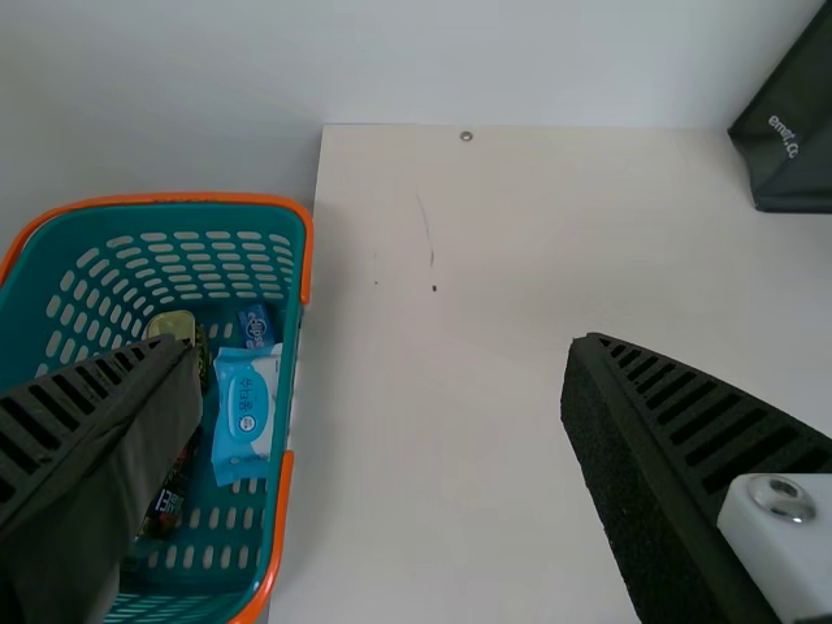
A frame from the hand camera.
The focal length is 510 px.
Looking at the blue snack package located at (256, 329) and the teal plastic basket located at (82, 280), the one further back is the blue snack package.
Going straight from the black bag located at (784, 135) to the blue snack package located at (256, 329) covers 608 millimeters.
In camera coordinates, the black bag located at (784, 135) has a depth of 511 millimeters.
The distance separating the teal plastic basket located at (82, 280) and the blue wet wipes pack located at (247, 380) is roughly 193 millimeters.
